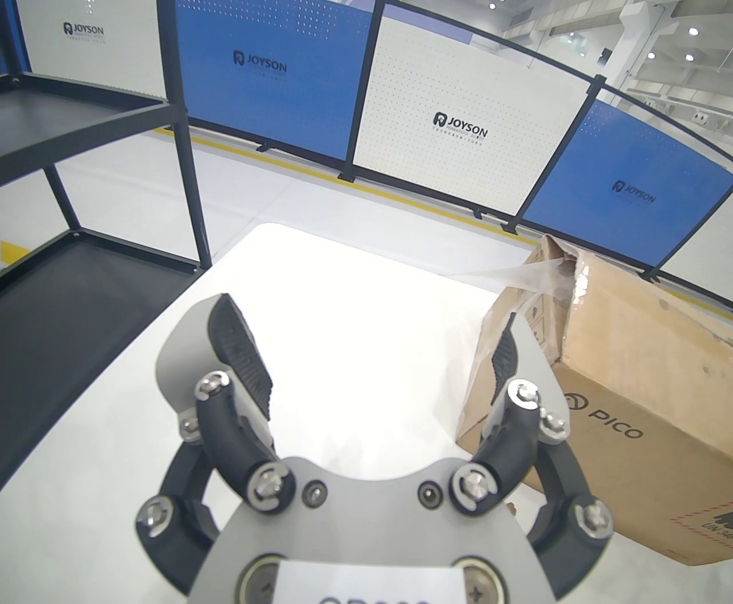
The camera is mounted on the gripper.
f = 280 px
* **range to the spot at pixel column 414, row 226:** 2.022 m
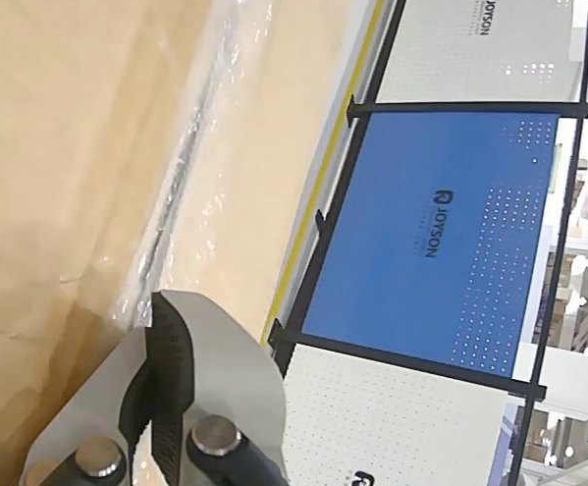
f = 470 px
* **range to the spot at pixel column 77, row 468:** 0.070 m
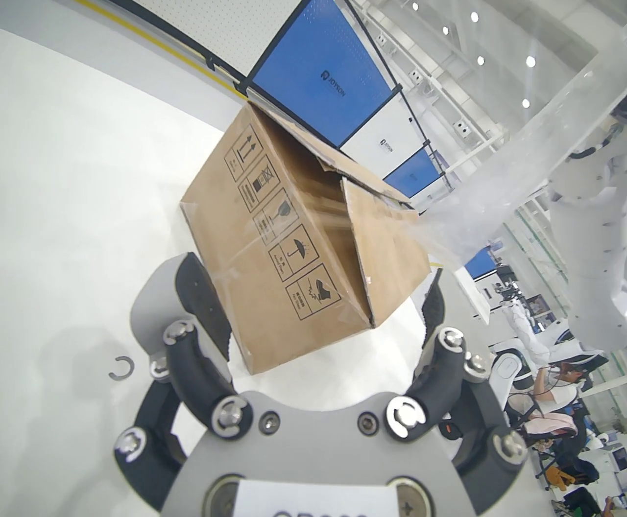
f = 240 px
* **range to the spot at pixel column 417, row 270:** 0.335 m
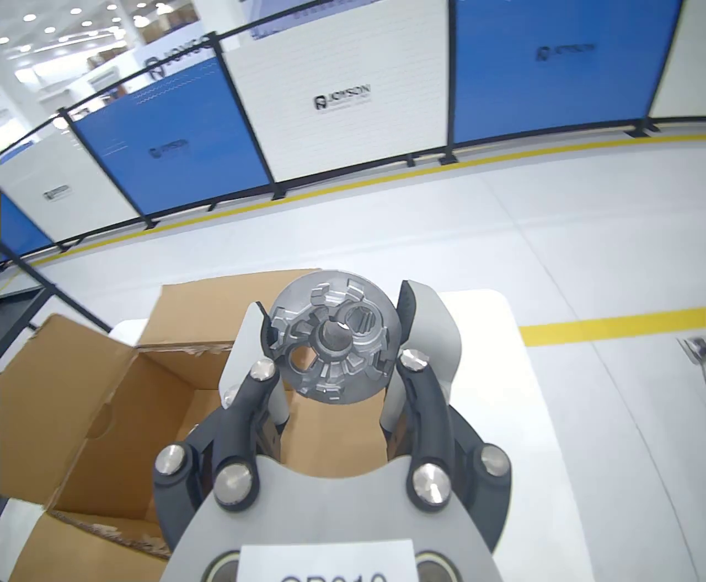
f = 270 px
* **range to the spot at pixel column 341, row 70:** 1.780 m
